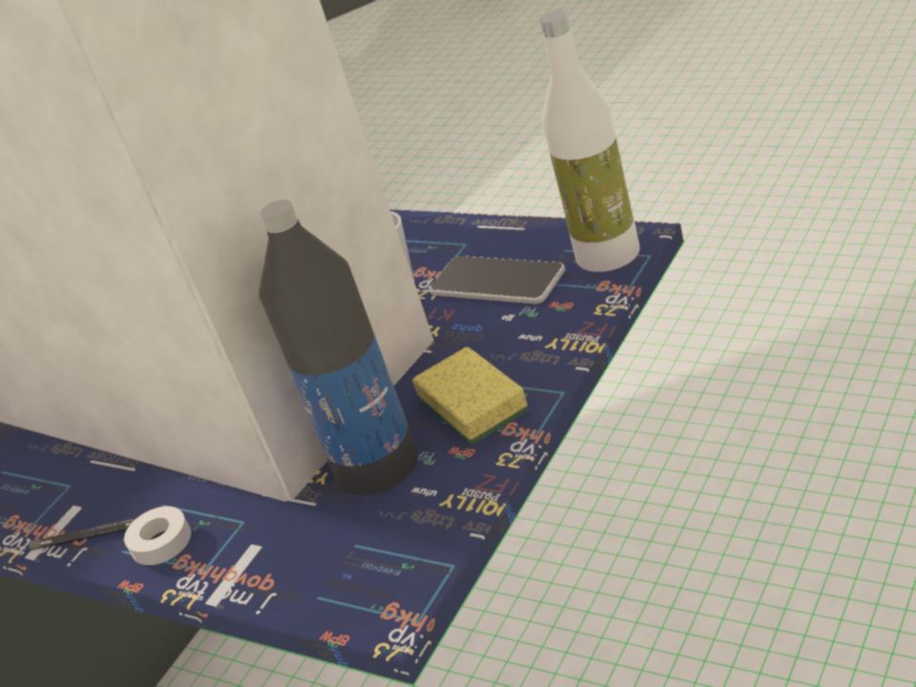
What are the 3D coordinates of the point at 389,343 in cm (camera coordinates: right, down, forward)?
(-7.4, -0.1, 143.8)

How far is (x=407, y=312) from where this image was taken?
1457mm

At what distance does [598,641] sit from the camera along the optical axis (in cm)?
210.5

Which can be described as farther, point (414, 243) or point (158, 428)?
point (414, 243)

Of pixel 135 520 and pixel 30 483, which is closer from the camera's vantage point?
pixel 135 520

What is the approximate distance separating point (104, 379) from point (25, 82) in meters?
0.37

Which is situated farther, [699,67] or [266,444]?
[699,67]

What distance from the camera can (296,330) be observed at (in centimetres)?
120.2

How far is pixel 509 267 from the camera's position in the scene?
1.57m

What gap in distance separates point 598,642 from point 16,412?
1002 millimetres

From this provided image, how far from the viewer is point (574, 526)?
232.7 cm

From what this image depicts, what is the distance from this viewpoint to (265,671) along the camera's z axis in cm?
224.1

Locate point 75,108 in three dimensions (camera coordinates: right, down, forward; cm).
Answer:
(-32.2, -19.8, 111.2)

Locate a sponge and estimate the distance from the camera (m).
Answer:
[470, 395], 1.354 m

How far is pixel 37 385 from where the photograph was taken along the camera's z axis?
4.874 ft

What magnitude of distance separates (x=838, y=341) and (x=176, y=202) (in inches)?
67.04

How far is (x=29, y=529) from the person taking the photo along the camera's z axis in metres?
1.42

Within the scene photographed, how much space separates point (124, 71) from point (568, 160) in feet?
1.75
